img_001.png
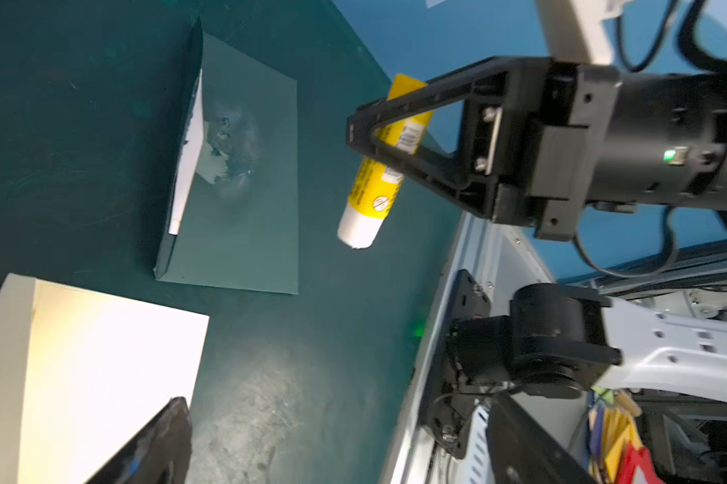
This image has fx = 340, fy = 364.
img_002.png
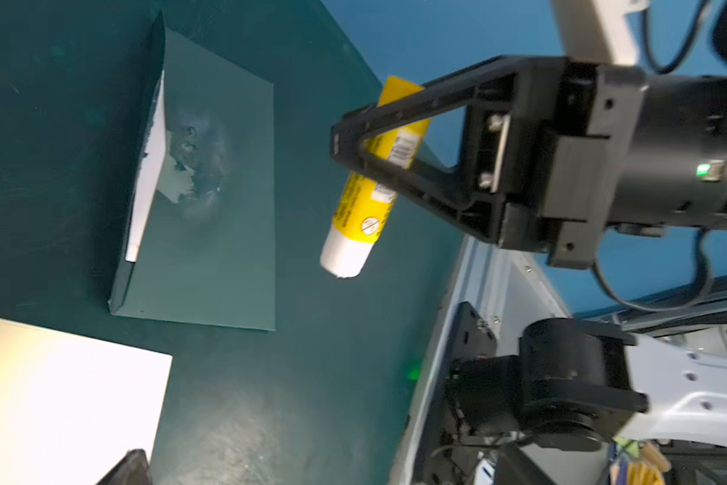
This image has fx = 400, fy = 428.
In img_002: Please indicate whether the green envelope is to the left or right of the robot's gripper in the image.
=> left
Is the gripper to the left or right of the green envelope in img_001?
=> right
